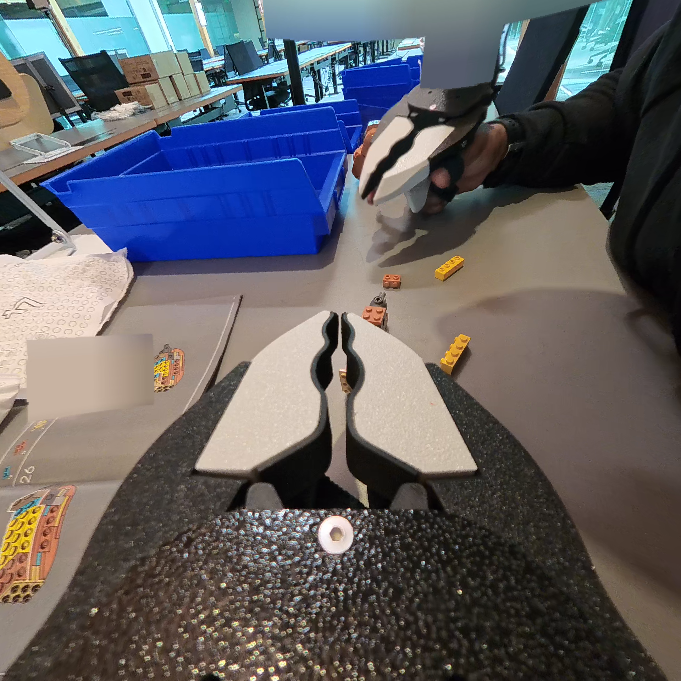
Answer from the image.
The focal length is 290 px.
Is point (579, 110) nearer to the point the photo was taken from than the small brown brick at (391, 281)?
no
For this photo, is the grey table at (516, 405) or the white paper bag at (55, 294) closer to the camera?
Of the grey table at (516, 405) and the white paper bag at (55, 294), the lower depth value goes to the grey table.
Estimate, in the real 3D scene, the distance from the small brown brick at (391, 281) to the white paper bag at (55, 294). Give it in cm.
Straight-line distance, the small brown brick at (391, 281) to the white paper bag at (55, 294): 35.2 centimetres.
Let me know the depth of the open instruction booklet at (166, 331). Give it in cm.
From the lens, the open instruction booklet at (166, 331) is about 27.1 centimetres away.
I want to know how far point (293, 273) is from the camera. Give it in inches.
Point (293, 273) is at a depth of 12.3 inches.
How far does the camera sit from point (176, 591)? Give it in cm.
Along the camera's viewing axis, point (176, 591) is 4.2 centimetres out.
